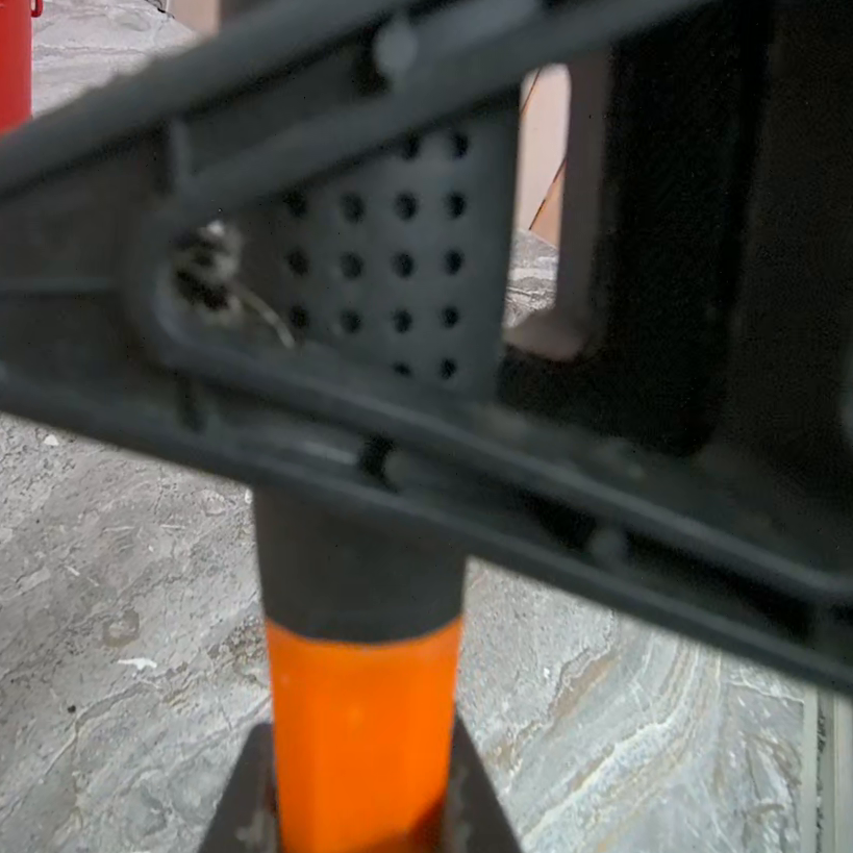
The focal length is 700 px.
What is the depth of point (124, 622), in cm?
25.2
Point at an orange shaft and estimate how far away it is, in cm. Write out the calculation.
Pixel: (348, 841)
Edges: (277, 792), (445, 789)
Apparent size = sqrt((445 - 277)^2 + (792 - 789)^2) = 168 px
Physical size ≈ 1.8 cm
Distance = focal length * physical size / apparent size = 700 * 1.8 / 168 = 7.5 cm
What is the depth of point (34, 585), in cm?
25.2
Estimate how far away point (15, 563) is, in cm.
25.5
